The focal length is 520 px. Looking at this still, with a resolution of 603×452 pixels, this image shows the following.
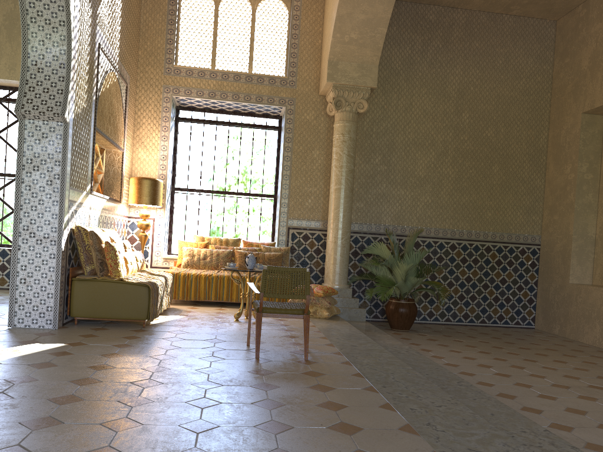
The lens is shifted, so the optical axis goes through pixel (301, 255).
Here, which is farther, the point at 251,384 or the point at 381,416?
the point at 251,384

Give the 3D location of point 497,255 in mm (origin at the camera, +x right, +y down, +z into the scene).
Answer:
(5260, 16, 14006)

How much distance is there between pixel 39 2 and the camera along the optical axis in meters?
7.48

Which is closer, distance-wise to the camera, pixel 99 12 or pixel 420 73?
pixel 99 12

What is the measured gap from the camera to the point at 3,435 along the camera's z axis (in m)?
3.74

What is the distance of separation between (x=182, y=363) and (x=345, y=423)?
2523 mm

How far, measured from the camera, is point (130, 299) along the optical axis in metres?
8.32

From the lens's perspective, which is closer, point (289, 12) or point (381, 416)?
point (381, 416)

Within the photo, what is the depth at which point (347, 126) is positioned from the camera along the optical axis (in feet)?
40.8

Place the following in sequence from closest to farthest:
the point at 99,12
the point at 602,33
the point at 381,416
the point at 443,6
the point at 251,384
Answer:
the point at 381,416 < the point at 251,384 < the point at 99,12 < the point at 602,33 < the point at 443,6

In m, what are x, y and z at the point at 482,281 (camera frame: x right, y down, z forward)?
(4.85, 0.71, 13.98)

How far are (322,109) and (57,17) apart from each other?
23.1 feet

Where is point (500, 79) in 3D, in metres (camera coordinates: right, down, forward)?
(5.31, -4.69, 13.88)

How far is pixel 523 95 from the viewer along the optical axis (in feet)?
45.9

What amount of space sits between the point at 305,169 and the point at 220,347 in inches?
277

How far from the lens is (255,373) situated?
597 cm

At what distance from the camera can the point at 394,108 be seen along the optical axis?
1354 cm

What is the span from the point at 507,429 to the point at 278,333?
436 cm

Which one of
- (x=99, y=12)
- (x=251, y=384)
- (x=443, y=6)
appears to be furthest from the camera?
(x=443, y=6)

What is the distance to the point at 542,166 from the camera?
46.3ft

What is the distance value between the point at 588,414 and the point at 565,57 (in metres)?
10.6

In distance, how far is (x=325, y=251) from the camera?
44.0 feet

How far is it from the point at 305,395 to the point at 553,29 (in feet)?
44.0
